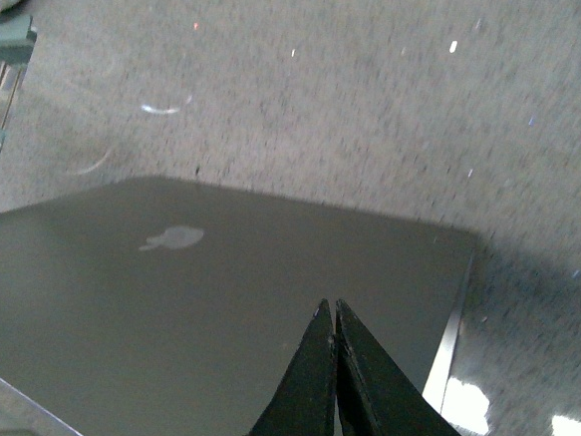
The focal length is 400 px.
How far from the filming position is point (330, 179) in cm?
30.2

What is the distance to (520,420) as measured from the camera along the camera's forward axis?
220mm

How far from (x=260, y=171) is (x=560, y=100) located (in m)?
0.214

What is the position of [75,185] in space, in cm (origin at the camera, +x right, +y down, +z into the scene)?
(-24.4, -3.7, 44.6)

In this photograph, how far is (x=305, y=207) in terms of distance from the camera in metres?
0.295

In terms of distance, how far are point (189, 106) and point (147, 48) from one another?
10.8 centimetres

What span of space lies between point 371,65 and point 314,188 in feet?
0.342

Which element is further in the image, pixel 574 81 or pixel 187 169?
pixel 187 169

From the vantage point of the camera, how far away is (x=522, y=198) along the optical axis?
24.1 centimetres

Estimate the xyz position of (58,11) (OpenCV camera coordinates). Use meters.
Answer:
(-0.316, -0.281, 0.535)

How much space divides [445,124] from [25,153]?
1.664 ft

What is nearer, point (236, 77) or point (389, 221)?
point (389, 221)

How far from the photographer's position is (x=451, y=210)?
0.846 ft

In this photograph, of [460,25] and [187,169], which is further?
[187,169]

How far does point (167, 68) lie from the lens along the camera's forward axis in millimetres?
412

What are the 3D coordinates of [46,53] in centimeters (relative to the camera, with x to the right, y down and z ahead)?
(-32.9, -22.2, 53.0)

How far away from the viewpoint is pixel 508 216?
0.242 meters

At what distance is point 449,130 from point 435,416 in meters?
0.239

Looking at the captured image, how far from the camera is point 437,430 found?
6.2 cm

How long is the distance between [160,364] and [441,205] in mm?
197

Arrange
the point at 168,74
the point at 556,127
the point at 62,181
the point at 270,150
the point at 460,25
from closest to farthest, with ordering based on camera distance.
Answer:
the point at 556,127 < the point at 460,25 < the point at 270,150 < the point at 168,74 < the point at 62,181

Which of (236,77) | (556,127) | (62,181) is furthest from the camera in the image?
(62,181)

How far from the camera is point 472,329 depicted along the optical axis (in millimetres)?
240
